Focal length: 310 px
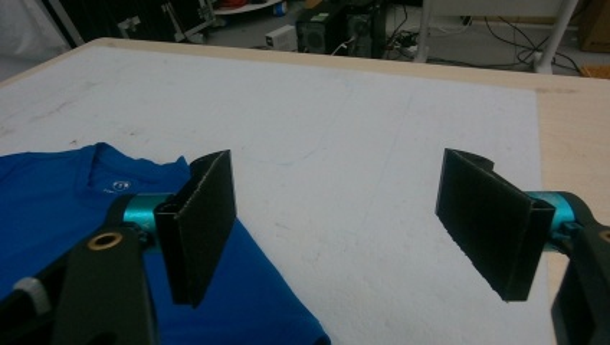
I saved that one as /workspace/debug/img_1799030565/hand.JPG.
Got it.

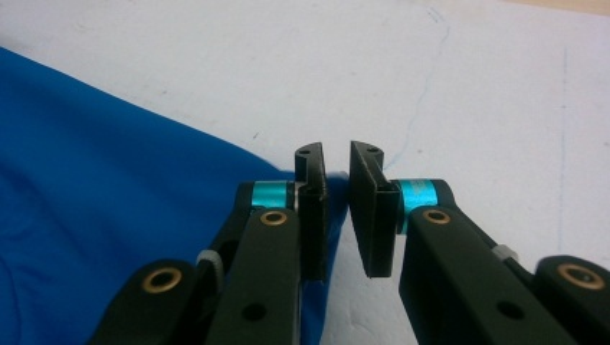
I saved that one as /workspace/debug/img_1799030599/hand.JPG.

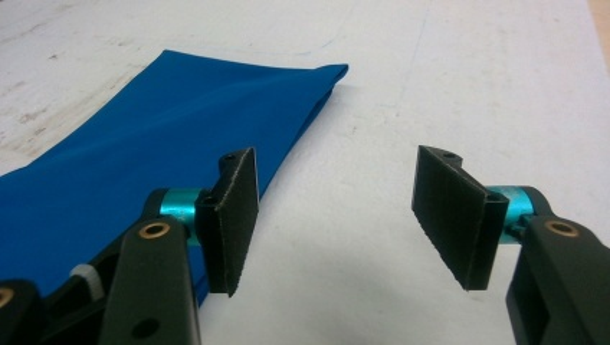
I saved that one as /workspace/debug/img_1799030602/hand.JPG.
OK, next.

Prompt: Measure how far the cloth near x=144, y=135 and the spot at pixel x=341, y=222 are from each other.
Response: 14.7 centimeters.

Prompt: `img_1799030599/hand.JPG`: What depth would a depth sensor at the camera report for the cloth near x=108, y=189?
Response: 15.2 centimeters.

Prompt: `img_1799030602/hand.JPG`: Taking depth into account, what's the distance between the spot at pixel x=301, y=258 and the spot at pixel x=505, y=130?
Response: 13.8 centimeters.

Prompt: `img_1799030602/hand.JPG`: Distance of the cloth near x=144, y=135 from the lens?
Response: 21.0 centimeters.

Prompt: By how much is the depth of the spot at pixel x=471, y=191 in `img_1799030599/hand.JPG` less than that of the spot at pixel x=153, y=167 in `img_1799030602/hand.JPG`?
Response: 5.2 centimeters.

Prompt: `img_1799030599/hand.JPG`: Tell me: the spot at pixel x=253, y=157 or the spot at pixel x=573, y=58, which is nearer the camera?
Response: The spot at pixel x=253, y=157.

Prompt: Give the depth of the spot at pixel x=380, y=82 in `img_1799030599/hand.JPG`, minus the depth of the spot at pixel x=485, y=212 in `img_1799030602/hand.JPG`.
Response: 11.9 centimeters.

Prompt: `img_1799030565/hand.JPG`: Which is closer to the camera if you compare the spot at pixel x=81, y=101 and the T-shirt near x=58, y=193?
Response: The T-shirt near x=58, y=193.

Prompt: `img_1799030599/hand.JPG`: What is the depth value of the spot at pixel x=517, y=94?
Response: 17.6 centimeters.

